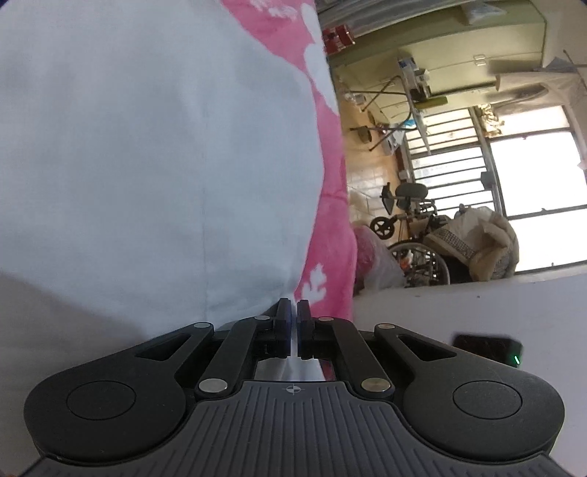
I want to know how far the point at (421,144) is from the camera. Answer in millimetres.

2462 millimetres

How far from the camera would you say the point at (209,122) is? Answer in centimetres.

10.7 centimetres

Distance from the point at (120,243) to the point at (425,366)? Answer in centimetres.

10.0 centimetres

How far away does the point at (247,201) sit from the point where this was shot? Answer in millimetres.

122 millimetres

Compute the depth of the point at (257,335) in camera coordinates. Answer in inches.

3.8 inches

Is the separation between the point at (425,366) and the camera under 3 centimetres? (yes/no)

No

